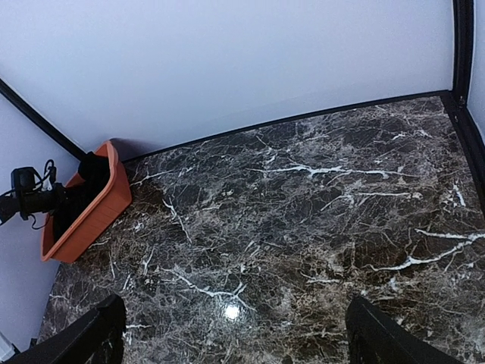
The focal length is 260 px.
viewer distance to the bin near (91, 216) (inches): 24.1
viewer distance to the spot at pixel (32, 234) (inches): 27.8
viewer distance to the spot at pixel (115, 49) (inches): 19.7
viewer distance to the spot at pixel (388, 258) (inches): 12.1
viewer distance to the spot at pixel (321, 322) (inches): 12.1
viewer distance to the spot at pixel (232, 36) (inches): 17.5
